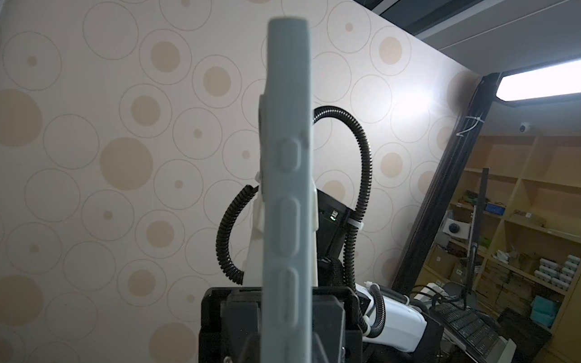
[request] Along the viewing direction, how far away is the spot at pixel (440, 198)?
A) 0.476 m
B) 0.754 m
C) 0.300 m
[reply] B
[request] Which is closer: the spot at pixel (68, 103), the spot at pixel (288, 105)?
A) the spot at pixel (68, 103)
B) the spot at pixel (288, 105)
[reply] B
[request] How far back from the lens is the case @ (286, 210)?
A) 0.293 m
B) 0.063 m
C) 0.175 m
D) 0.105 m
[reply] B
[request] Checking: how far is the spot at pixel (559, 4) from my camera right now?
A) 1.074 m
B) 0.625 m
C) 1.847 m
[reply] C
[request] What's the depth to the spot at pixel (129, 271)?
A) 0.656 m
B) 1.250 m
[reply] A
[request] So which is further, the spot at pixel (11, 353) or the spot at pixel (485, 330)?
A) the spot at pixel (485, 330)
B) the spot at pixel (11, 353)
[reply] A
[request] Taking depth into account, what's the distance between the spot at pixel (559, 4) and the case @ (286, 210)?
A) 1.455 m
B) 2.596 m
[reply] B
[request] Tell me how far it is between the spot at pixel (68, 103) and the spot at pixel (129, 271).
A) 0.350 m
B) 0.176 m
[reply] A
